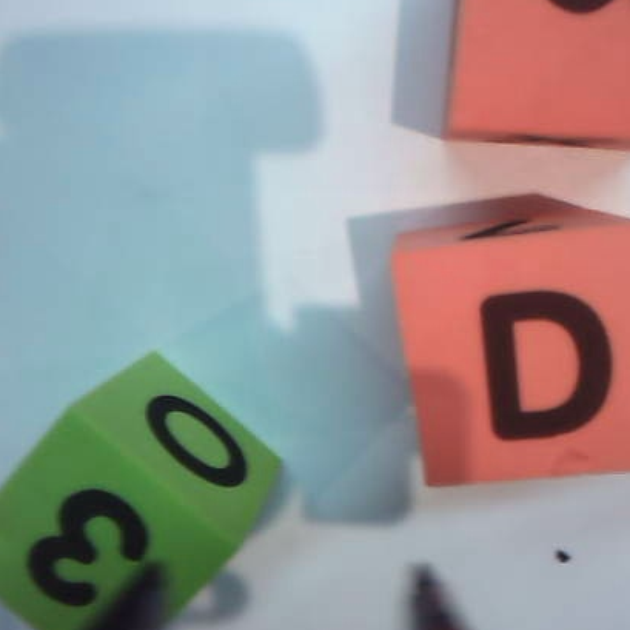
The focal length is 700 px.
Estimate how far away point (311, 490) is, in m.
0.208
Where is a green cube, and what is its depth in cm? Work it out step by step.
Location: (145, 476)
Edges: (38, 443), (204, 583)
Apparent span = √((204 − 38)² + (583 − 443)²) = 217 px
Real span ≈ 4.9 cm
Distance from the camera = focal length × real span ÷ apparent span = 700 × 4.9 ÷ 217 = 15.8 cm
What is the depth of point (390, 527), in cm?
20.8
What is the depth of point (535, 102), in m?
0.133
